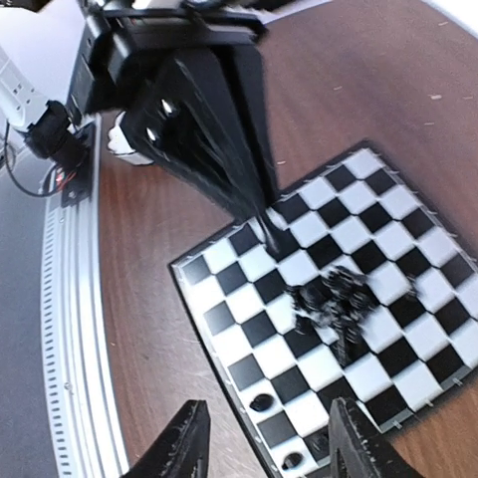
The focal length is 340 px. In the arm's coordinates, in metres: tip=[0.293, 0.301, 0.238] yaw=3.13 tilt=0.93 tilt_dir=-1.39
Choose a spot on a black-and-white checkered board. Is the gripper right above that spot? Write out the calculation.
Black-and-white checkered board: at (353, 216)
Going straight down, the gripper lands at: (331, 406)
Gap right in the picture ≈ 0.039 m
Gap up in the picture ≈ 0.184 m
Picture right, in the arm's axes = (cos(yaw), sin(yaw)) = (cos(3.13), sin(3.13)) = (-1.000, 0.012)
Picture up, in the arm's axes = (-sin(yaw), cos(yaw)) = (-0.012, -1.000)
Move = gap right * picture right + gap up * picture up = 0.039 * (-1.000, 0.012) + 0.184 * (-0.012, -1.000) = (-0.041, -0.184) m
New position = tip + move = (0.293, 0.301) + (-0.041, -0.184) = (0.252, 0.117) m
Distance to move = sqrt((-0.041)^2 + (-0.184)^2) = 0.189 m
Lined up (within 0.02 m)? 0.189 >= 0.02, so no
